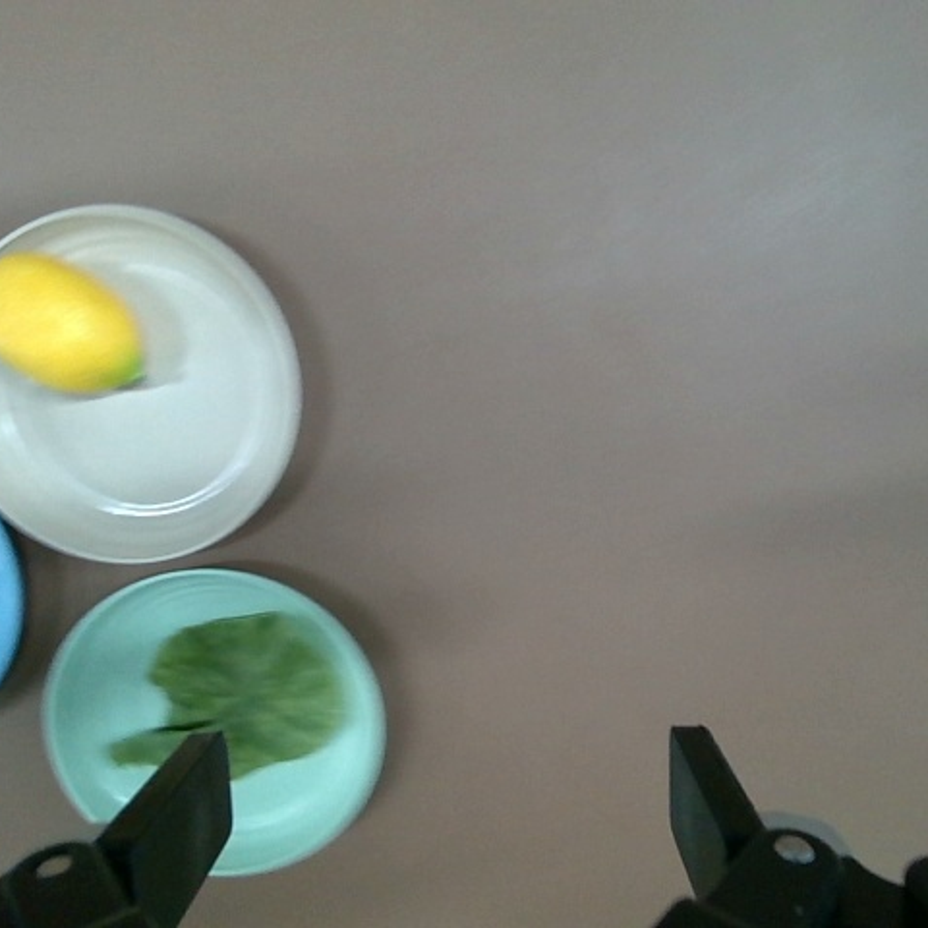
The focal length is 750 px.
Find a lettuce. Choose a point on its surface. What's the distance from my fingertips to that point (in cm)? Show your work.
Where the fingertips would meet: at (452, 739), depth ≈ 16.4 cm
Lettuce: at (246, 696), depth ≈ 45.2 cm
Forward = object depth − fingertip depth = 45.2 − 16.4 = 28.8 cm
Right of the fingertips ≈ -14.4 cm
Down from the fingertips ≈ 8.0 cm
Straight-line distance = √(forward² + right² + down²) = √(28.8² + (-14.4)² + 8.0²) = 33.2 cm
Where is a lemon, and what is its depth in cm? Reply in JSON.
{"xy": [57, 321], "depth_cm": 36.6}
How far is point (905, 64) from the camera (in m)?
0.414
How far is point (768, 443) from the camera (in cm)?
44.6
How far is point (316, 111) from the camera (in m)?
0.411
